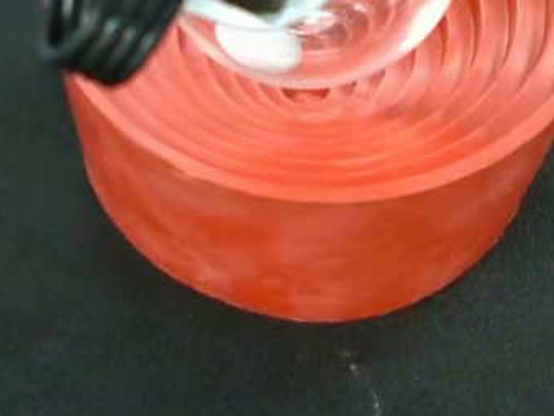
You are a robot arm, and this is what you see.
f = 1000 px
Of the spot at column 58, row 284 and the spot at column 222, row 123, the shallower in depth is the spot at column 222, row 123.
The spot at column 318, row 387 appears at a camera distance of 18.1 centimeters.
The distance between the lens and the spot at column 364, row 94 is 16.6 centimeters.
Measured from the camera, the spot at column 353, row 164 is 15.1 centimeters away.
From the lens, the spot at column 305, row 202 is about 14.3 centimeters away.
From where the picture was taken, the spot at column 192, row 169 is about 14.6 centimeters away.
